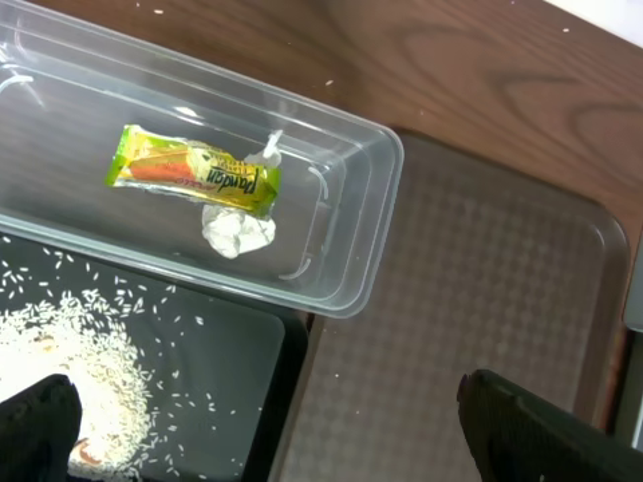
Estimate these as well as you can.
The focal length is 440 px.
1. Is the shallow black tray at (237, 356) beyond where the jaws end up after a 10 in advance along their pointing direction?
no
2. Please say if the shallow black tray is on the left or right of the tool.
left
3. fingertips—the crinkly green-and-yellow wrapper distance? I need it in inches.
approx. 10.6 in
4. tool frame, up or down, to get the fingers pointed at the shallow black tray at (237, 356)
down
